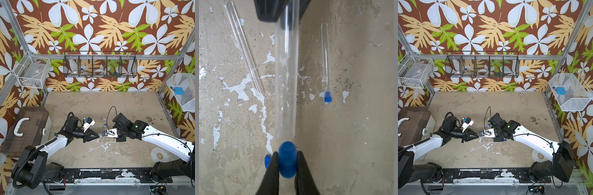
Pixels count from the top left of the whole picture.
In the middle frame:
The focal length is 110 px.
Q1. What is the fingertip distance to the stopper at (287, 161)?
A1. Approximately 0.7 inches

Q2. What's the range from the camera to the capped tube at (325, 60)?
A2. Approximately 10.0 inches

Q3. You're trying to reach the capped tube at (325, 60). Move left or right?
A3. Right

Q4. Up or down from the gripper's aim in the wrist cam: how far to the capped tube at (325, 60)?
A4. 1.5 inches up

